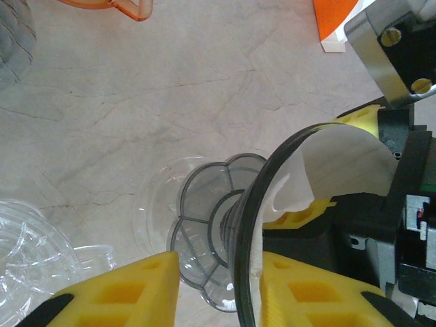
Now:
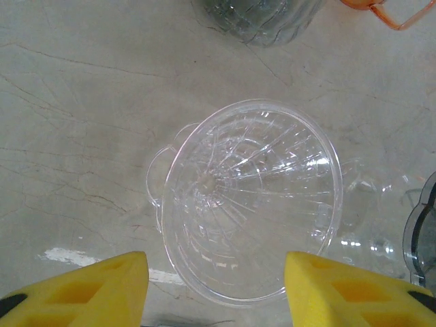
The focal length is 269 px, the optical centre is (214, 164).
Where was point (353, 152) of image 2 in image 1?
[177, 150]
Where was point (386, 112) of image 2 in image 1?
[202, 93]
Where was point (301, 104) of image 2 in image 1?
[86, 132]
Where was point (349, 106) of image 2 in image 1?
[152, 107]
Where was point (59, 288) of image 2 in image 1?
on the gripper
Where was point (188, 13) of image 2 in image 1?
out of view
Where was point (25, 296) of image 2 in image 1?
on the gripper
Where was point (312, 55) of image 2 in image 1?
[76, 76]
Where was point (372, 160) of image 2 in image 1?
[207, 147]
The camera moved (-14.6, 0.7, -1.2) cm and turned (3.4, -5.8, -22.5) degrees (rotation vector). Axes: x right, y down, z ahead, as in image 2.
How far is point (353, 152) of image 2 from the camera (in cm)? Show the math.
Match in image 1: (177, 150)
Lens distortion: small
Without the rotation = (177, 150) rotated by (-3.4, 5.8, 22.5) degrees = (209, 158)
Parallax in x = 209 - 353 = -144 px
Pixels from centre = 209 - 214 = -5 px
Depth = (focal length * move right - pixels from centre * move ahead) / parallax = (269 * (-14.6) - (-5) * (-1.2)) / (-144) = (-3927.4 - 6) / (-144) = -3933.4 / (-144) = 27.3 cm
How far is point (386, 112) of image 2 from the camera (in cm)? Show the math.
Match in image 1: (202, 93)
Lens distortion: small
Without the rotation = (202, 93) rotated by (-3.4, 5.8, 22.5) degrees = (253, 115)
Parallax in x = 253 - 386 = -133 px
Pixels from centre = 253 - 214 = 39 px
Depth = (focal length * move right - pixels from centre * move ahead) / parallax = (269 * (-14.6) - 39 * (-1.2)) / (-133) = (-3927.4 - (-46.8)) / (-133) = -3880.6 / (-133) = 29.2 cm
